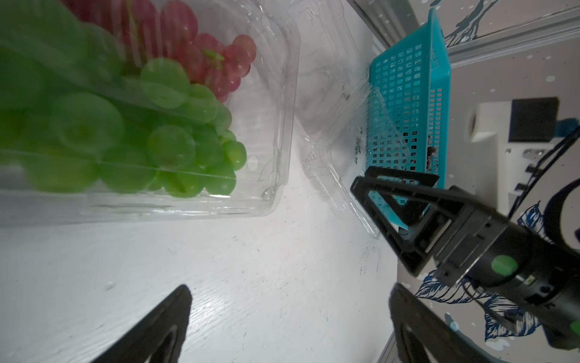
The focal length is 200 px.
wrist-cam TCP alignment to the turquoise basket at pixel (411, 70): 20.0 centimetres right; 8.4 centimetres up
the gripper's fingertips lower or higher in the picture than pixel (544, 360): higher
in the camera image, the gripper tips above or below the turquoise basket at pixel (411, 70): below
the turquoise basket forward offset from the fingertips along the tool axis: 30.7 centimetres
